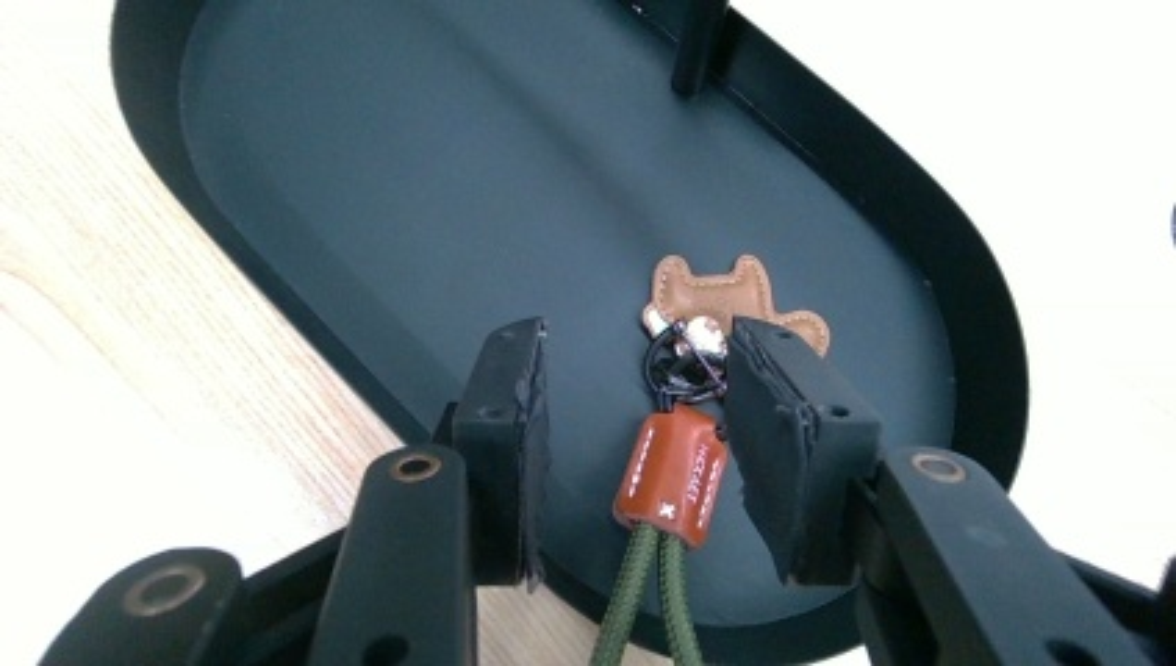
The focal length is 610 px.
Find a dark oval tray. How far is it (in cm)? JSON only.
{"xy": [442, 159], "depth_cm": 20.0}
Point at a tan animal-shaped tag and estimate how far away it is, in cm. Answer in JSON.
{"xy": [719, 298], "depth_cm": 18.9}
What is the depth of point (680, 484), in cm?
16.1
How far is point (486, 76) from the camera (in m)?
0.21
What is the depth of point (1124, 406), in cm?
18.6
